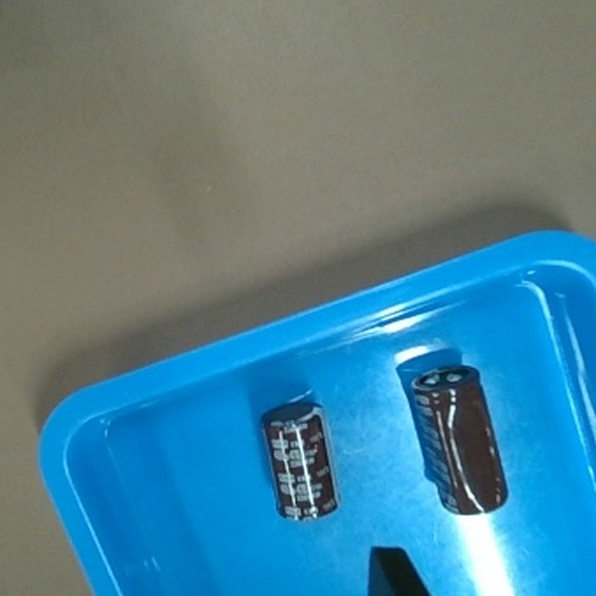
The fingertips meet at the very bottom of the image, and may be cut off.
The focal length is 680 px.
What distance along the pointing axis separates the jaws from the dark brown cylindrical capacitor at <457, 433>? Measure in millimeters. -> 130 millimeters.
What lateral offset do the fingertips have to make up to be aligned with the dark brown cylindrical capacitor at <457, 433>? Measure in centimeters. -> About 11.6 centimeters to the right, I think.
